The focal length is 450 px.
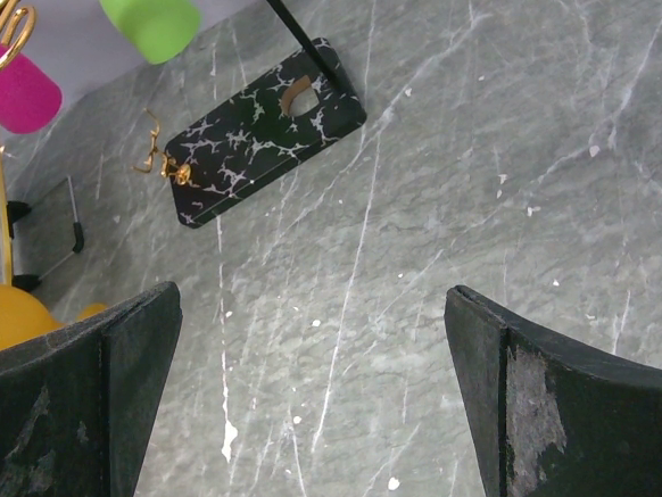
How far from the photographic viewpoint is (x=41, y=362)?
78 millimetres

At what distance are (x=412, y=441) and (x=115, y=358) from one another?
33.8 centimetres

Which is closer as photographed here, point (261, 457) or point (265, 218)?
point (261, 457)

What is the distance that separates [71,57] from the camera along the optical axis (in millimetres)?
695

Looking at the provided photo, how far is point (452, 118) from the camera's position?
17.86 inches

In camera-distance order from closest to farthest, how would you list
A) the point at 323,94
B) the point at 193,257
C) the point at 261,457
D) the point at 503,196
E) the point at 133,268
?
the point at 503,196 < the point at 261,457 < the point at 323,94 < the point at 193,257 < the point at 133,268

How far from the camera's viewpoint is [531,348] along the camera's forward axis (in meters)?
0.092

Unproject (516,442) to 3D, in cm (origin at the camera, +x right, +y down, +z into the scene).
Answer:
(4.1, 4.3, 9.8)

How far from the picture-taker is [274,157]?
51.5cm

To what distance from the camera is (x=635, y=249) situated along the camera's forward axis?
1.158ft

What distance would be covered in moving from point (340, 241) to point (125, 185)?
0.369 metres

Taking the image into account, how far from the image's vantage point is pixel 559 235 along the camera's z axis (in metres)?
0.380

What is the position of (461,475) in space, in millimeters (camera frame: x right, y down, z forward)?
(105, 183, 362)

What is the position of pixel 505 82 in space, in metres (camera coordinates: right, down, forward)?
(0.174, -0.165, 0.440)

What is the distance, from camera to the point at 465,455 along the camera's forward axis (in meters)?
0.364

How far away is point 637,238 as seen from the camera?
1.163 ft

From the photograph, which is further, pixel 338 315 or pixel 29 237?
pixel 29 237

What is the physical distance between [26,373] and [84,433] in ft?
0.077

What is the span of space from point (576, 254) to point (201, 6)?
23.42 inches

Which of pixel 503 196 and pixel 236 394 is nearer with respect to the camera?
pixel 503 196

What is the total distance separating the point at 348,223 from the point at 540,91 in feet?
0.739

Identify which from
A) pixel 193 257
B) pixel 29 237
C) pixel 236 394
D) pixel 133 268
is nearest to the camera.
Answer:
pixel 236 394

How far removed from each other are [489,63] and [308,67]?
0.207 meters
